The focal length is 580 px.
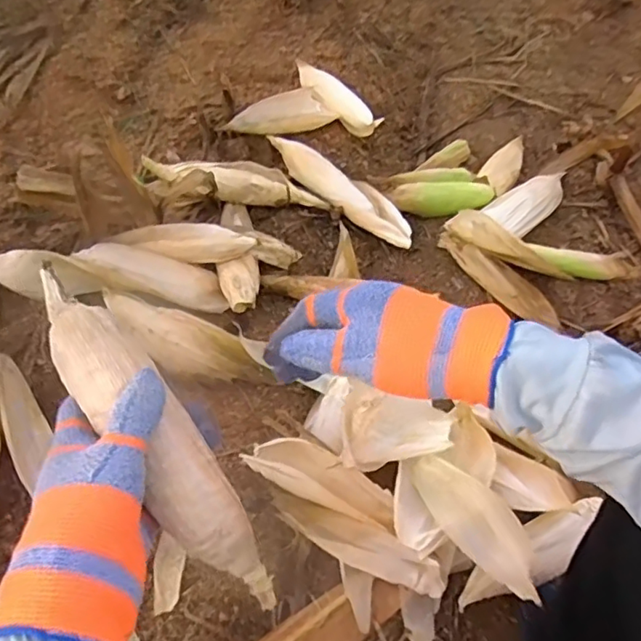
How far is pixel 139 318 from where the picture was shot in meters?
0.799

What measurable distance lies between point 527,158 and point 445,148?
165mm

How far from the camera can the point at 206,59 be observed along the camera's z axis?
3.652 ft

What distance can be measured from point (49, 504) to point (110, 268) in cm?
56.6

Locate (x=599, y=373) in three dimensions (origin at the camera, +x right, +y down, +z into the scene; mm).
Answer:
(132, 25, 274)

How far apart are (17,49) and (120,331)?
3.325 feet

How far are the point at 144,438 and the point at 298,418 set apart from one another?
465 mm

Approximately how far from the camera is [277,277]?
2.801ft

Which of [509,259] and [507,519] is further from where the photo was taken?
[509,259]

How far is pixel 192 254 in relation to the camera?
32.31 inches

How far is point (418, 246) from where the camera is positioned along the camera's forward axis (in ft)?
3.193

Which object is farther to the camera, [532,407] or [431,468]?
[431,468]

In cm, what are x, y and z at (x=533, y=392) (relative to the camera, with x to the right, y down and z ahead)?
(10.4, 3.5, 28.4)

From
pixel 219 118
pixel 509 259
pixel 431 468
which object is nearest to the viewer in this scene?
pixel 431 468

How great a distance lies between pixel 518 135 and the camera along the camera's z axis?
1087 millimetres

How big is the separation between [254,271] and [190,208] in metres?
0.181

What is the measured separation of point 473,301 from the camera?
3.018ft

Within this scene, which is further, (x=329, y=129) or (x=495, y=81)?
(x=495, y=81)

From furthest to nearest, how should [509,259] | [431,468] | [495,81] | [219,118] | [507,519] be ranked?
[495,81] > [219,118] > [509,259] > [431,468] > [507,519]

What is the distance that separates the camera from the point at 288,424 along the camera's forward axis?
751 millimetres

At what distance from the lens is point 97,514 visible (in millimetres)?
275

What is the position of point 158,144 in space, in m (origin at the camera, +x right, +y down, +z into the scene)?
(-0.277, -0.301, 0.996)

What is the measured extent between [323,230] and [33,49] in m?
0.665
